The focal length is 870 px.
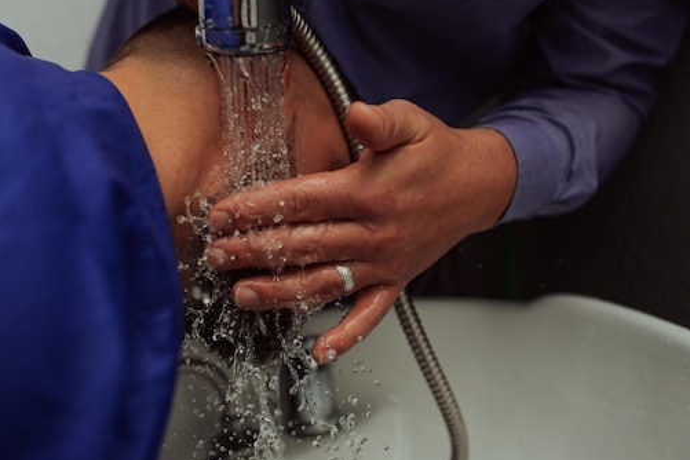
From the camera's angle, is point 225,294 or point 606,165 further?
point 606,165

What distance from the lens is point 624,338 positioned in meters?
0.87

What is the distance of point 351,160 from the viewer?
2.36ft

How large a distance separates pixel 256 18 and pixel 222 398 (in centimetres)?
42

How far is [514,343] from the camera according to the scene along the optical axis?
970 millimetres

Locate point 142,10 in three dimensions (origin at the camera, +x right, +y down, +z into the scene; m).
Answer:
(-0.21, -0.23, 0.92)

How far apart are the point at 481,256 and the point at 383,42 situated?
1.11 feet

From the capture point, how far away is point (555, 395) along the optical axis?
0.93m

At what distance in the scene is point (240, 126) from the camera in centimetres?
63

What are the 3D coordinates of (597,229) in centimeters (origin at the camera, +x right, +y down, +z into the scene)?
(28, 0, 100)

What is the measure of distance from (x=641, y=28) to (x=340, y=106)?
13.7 inches

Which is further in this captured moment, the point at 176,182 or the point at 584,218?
the point at 584,218

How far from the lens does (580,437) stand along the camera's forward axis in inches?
35.4

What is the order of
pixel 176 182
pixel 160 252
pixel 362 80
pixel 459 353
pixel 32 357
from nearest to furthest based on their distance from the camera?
pixel 32 357 < pixel 160 252 < pixel 176 182 < pixel 362 80 < pixel 459 353

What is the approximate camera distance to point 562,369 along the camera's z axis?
931 millimetres

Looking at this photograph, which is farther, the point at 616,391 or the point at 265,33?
the point at 616,391

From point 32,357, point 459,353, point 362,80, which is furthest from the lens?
point 459,353

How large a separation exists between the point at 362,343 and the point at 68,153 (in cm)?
57

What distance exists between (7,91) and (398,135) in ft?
0.93

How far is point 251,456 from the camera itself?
2.88ft

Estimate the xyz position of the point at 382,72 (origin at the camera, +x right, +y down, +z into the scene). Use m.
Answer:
(0.04, -0.15, 0.83)

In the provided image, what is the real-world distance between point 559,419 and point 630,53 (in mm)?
383

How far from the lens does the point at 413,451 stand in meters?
0.95
